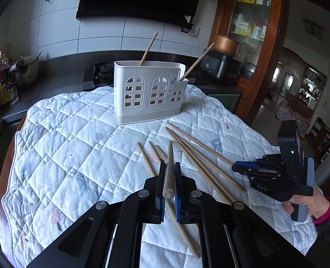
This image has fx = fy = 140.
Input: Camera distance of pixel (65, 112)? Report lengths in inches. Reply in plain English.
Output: Depth: 12.8 inches.
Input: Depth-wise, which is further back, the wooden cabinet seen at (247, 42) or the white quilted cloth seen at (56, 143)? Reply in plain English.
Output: It would be the wooden cabinet.
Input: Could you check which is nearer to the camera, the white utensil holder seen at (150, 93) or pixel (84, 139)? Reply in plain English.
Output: Pixel (84, 139) is the nearer one.
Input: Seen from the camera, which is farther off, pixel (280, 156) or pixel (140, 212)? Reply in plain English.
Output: Pixel (280, 156).
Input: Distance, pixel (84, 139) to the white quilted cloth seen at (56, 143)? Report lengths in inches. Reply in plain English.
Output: approx 2.8 inches
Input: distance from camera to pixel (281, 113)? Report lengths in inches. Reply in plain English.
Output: Looks like 108.8 inches.
